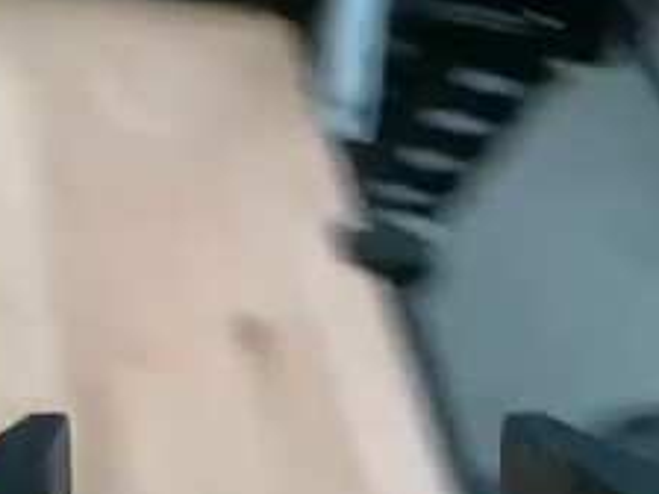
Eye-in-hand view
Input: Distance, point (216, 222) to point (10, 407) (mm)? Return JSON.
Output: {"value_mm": 164}
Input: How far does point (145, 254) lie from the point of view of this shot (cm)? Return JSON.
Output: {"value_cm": 48.1}
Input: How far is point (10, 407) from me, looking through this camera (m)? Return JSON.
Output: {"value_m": 0.396}
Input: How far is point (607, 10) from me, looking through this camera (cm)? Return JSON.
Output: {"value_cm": 76.1}
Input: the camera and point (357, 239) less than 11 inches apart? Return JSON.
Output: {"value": false}
